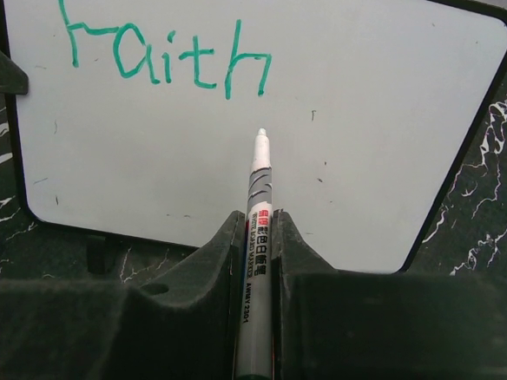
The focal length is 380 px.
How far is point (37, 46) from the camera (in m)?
0.22
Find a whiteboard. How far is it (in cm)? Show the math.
Pixel: (160, 88)
Edge pixels: (24, 70), (469, 137)
Size in pixels = sqrt((469 - 24)**2 + (137 - 70)**2) = 450 px
True size ~ 28.1 cm
Distance from the camera = focal length * true size / size in pixels = 380 * 28.1 / 450 = 23.7 cm
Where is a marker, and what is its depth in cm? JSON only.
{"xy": [254, 362], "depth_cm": 9.7}
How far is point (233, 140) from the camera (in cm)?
24.8
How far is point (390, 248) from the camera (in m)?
0.29
